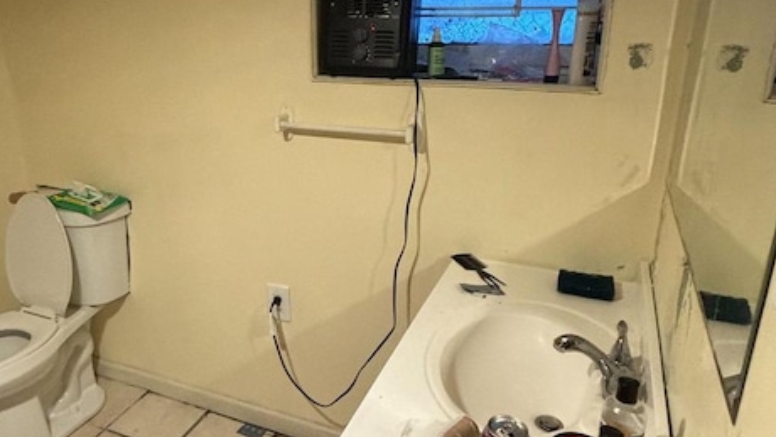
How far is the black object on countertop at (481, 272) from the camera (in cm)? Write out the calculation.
Edges: (452, 253), (502, 288)
Real span ≈ 16.2 cm
Apparent span = √((502 − 452)² + (288 − 253)²) = 61 px
Focal length ≈ 550 px
Distance = focal length × real span ÷ apparent span = 550 × 16.2 ÷ 61 = 146.1 cm
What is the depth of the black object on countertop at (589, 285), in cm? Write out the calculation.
Edges: (556, 282), (615, 290)
Real span ≈ 14.3 cm
Apparent span = √((615 − 556)² + (290 − 282)²) = 60 px
Distance = focal length × real span ÷ apparent span = 550 × 14.3 ÷ 60 = 131.1 cm
